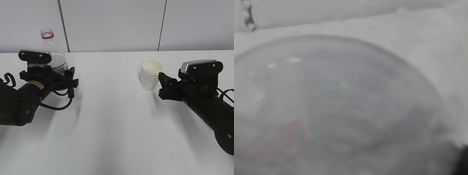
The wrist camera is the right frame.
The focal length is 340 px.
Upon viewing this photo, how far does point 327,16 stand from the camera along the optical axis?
1.168 feet

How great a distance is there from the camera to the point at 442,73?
29.5cm

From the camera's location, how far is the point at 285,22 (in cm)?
34.4

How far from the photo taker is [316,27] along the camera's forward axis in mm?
349

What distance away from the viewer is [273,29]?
0.342 meters

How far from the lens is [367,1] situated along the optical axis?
14.13 inches

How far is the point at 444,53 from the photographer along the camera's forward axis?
317 mm
